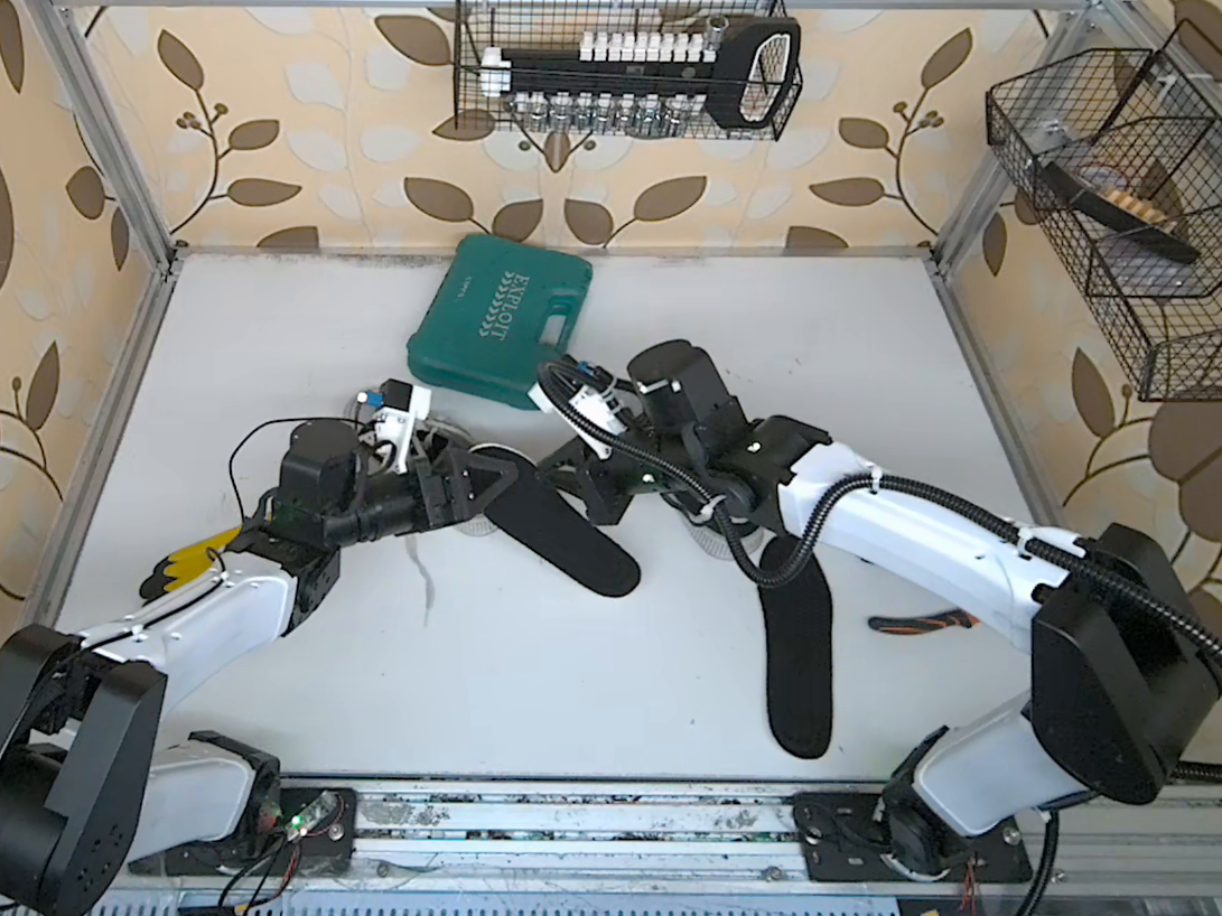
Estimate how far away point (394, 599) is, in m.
0.91
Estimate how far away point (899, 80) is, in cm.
104.6
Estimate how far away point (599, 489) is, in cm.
72.2
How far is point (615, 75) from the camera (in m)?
0.83
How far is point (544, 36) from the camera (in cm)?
96.5
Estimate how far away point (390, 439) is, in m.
0.78
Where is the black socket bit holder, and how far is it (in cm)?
(748, 75), 85.8 cm
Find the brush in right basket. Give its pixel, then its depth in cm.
(1110, 196), 76.3 cm
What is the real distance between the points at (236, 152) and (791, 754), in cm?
97.1
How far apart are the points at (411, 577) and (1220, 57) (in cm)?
94.0
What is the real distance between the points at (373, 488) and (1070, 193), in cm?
68.8
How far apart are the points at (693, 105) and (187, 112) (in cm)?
65.2
